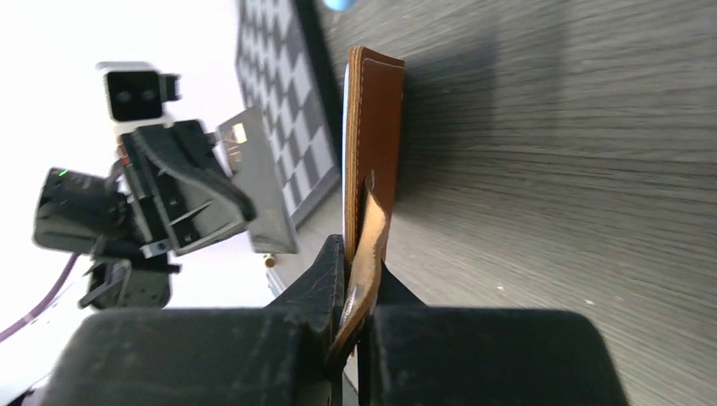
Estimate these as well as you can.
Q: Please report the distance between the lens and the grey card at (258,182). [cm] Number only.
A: 21.8
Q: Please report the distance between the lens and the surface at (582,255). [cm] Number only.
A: 13.6
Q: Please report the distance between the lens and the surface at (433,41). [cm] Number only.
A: 19.1
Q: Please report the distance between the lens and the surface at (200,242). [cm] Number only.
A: 25.9
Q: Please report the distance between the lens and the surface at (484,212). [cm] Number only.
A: 18.0
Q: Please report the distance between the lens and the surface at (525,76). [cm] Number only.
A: 14.6
